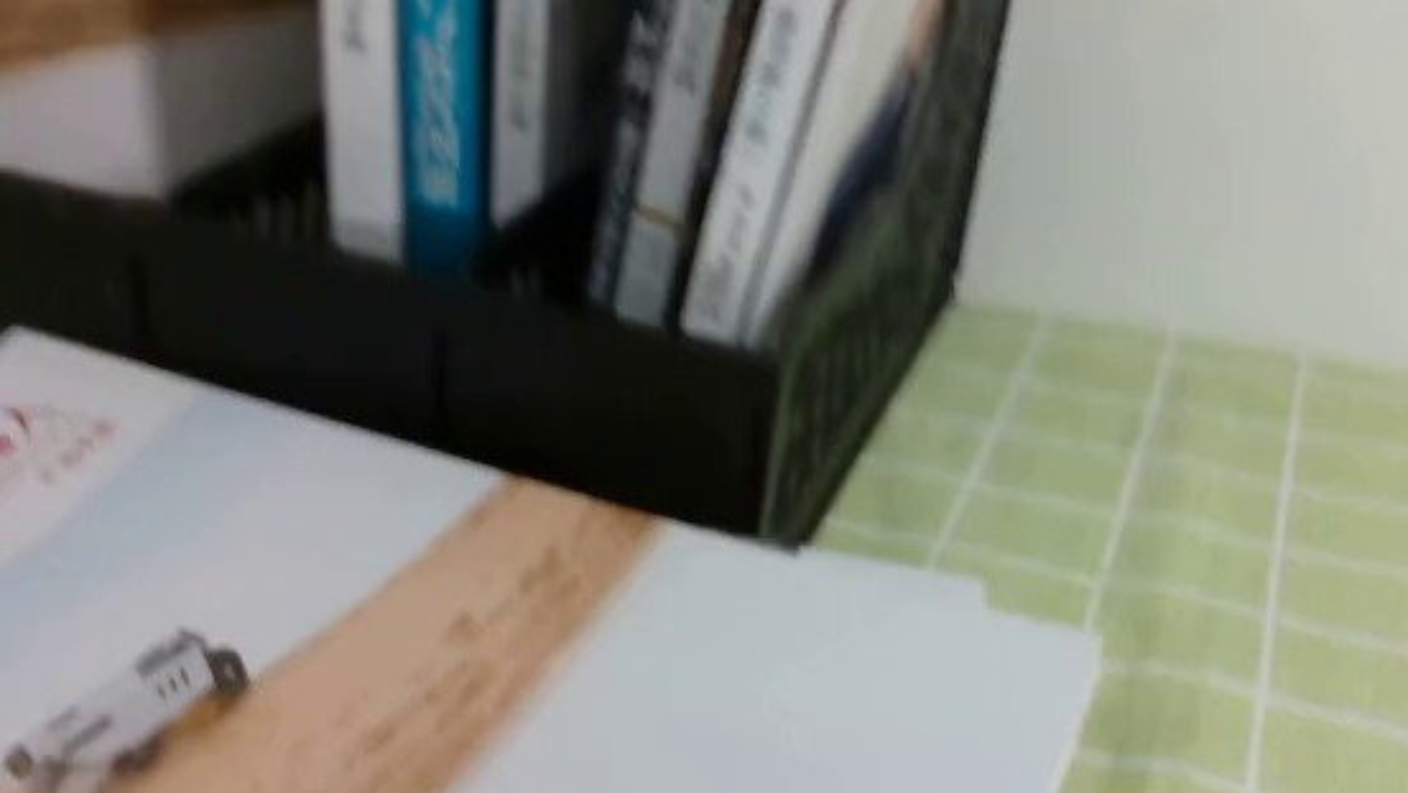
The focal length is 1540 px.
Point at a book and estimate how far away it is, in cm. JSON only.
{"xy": [733, 218], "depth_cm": 34.5}
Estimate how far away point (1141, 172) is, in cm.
54.2
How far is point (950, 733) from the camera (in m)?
0.316
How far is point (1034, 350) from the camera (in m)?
0.550
